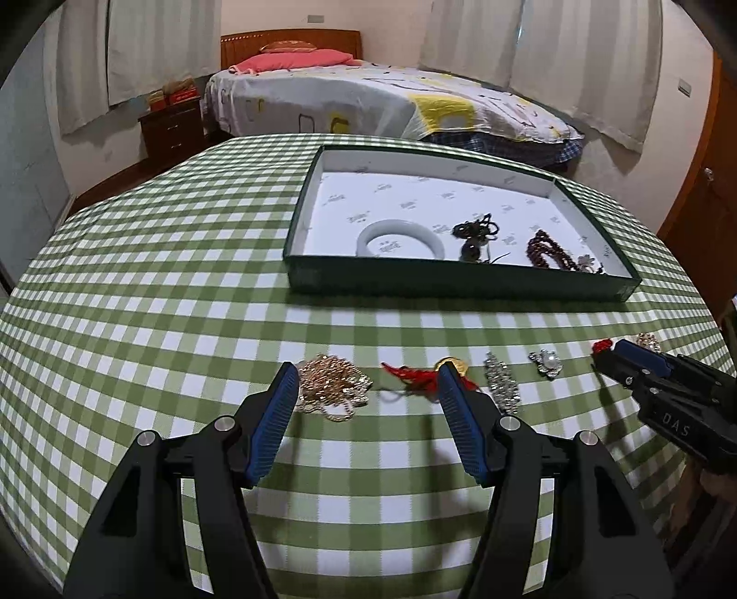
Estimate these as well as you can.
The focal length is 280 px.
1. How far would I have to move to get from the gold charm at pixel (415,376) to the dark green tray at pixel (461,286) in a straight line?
0.074 m
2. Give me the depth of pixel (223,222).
0.244 m
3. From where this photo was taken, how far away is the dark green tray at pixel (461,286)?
0.186 m
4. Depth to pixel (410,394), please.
0.148 m
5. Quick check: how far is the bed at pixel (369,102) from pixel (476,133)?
0.290 m
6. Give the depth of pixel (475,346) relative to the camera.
0.172 m
